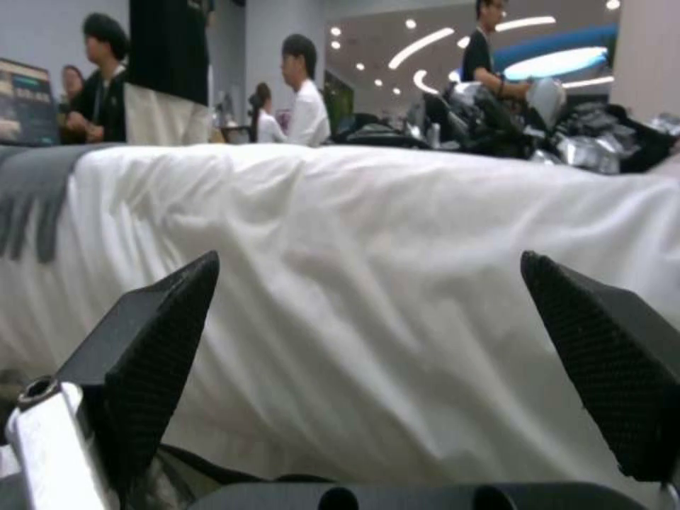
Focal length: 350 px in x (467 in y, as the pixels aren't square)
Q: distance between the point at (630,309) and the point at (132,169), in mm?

500

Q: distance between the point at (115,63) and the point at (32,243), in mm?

1879

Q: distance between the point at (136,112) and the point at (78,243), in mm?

937

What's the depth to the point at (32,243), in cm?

50.9

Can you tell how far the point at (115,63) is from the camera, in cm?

196.3

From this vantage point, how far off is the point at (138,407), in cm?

7.8

